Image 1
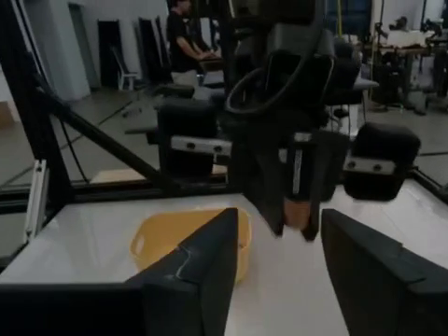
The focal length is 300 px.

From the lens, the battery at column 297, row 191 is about 15 cm away.
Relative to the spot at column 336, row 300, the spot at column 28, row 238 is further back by 19 cm.
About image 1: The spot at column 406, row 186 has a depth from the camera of 58 cm.
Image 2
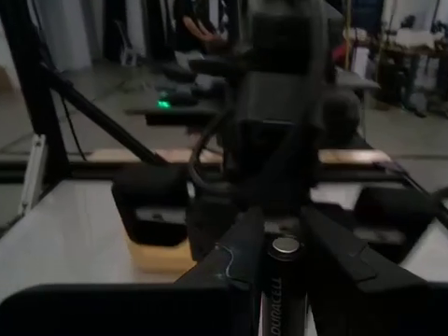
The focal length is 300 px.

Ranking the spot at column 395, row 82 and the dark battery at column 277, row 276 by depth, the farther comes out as the spot at column 395, row 82.
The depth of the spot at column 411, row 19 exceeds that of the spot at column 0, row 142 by 155 cm.
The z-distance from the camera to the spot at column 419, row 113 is 417 cm.
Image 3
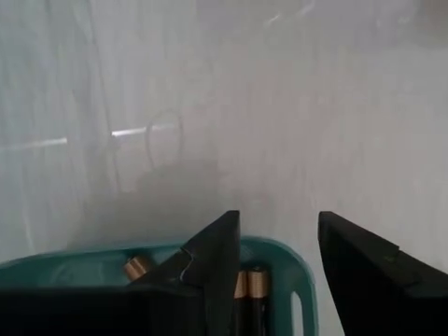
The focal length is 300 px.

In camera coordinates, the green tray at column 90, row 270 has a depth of 19 cm.
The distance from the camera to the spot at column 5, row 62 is 19 cm.
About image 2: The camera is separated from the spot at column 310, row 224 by 9 cm.
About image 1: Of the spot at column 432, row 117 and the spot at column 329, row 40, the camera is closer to the spot at column 329, row 40.
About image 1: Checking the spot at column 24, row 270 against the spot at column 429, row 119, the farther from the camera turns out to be the spot at column 429, row 119.
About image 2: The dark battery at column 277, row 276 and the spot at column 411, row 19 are 599 cm apart.
